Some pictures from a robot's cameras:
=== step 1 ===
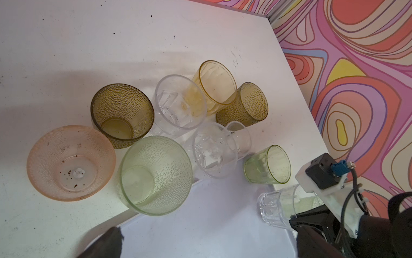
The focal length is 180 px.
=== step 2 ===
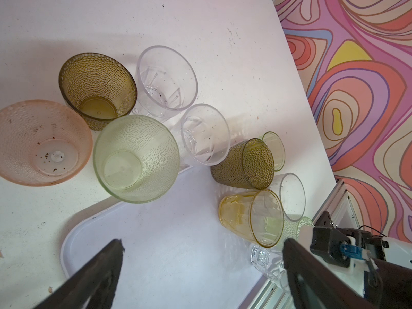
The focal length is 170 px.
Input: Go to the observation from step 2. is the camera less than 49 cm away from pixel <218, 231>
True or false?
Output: true
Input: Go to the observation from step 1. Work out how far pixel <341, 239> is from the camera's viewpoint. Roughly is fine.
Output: 22 cm
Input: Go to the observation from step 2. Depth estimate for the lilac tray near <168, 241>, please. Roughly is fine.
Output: 27 cm
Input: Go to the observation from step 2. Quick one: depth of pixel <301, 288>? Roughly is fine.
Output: 8 cm
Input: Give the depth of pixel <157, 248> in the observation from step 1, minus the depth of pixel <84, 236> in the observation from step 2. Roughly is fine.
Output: 5 cm
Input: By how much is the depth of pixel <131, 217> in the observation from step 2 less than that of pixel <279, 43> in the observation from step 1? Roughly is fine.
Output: 53 cm
